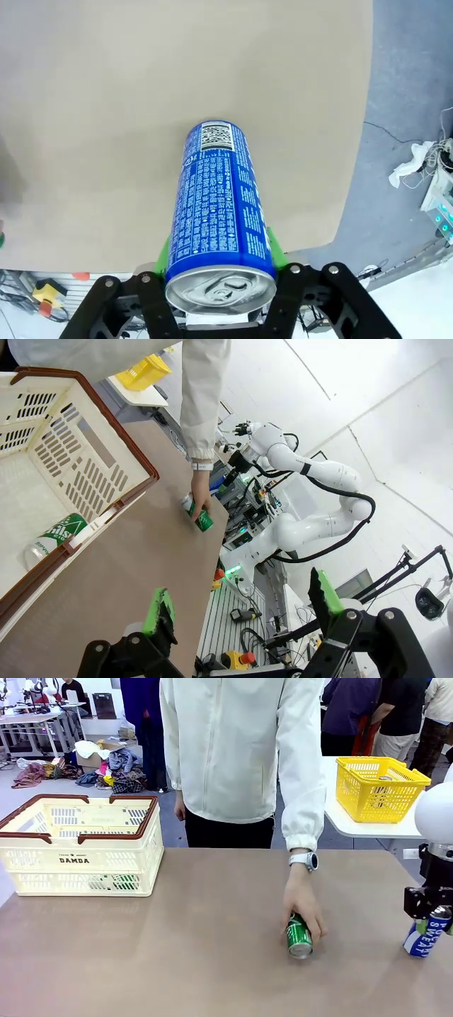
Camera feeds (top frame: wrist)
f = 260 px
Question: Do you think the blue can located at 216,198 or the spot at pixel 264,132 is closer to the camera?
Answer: blue can located at 216,198

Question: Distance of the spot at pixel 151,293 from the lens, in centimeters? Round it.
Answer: 11

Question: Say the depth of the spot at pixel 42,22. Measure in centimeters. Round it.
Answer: 14

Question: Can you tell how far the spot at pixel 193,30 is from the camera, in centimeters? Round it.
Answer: 17

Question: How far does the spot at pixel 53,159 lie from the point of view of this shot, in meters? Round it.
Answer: 0.21

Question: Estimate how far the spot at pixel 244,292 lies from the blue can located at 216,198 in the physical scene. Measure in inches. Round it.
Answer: 2

